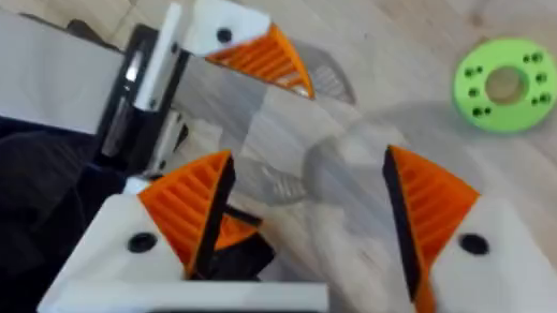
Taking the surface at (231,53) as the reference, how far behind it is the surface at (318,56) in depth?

The range offset of the surface at (318,56) beyond the surface at (231,53) is 15.5 cm.

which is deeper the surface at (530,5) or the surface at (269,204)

Ranking the surface at (530,5) and the surface at (269,204) by depth, the farther comes out as the surface at (269,204).

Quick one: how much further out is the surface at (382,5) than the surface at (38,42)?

Measured from the camera, the surface at (382,5) sits behind the surface at (38,42) by 17.4 cm.

